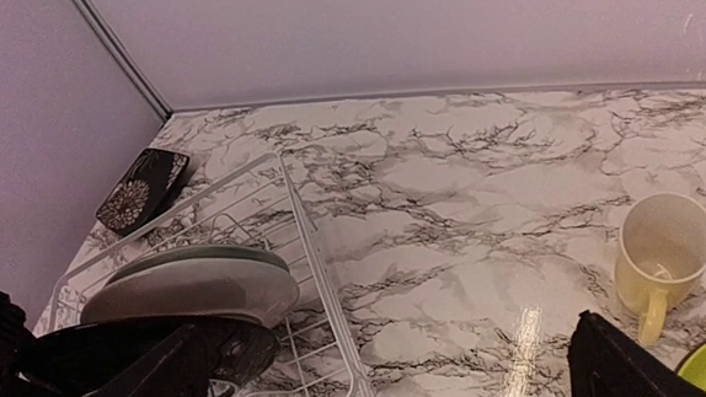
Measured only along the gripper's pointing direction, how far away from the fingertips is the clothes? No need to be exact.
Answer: Not visible.
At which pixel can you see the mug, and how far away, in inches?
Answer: x=663, y=246, 12 inches
